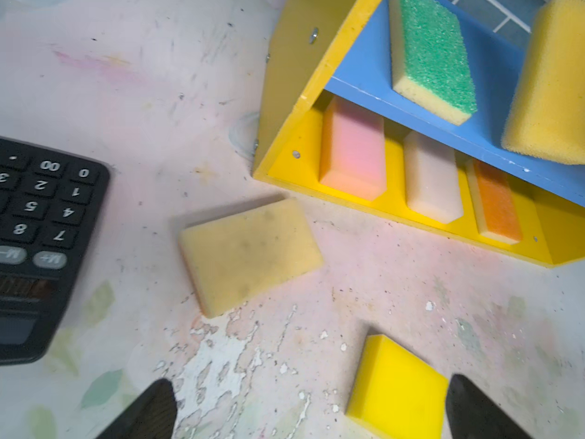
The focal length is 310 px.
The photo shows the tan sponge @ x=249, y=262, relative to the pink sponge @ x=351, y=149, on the left.
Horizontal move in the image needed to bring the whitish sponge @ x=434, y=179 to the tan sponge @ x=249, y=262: left.
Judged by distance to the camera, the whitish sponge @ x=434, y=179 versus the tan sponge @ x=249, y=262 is farther.
